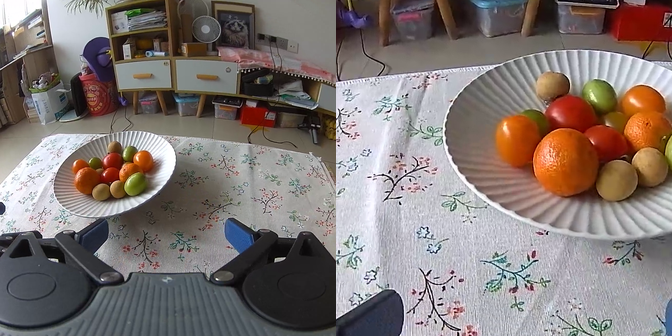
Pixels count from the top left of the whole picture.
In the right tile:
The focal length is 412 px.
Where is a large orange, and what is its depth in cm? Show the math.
Pixel: (565, 162)
Endpoints: (552, 131), (578, 194)
Apparent span = √((578 − 552)² + (194 − 131)²) = 68 px
Actual span ≈ 4.0 cm
Depth = focal length × actual span ÷ apparent span = 412 × 4.0 ÷ 68 = 24.2 cm
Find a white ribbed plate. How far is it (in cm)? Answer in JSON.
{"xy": [602, 213], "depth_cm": 23.7}
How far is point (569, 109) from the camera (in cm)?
28.9
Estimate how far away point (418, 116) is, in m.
0.347
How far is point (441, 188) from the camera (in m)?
0.286
